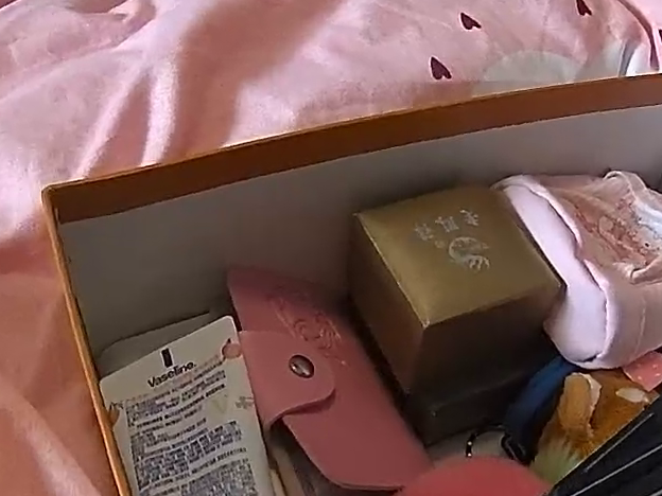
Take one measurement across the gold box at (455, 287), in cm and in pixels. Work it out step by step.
Physical size ~ 7.2 cm
Endpoints: (429, 194), (480, 376)
Size in the image = sqrt((480 - 429)**2 + (376 - 194)**2) = 189 px
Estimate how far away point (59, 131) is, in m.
0.371
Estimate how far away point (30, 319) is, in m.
0.331
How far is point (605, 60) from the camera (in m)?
0.404
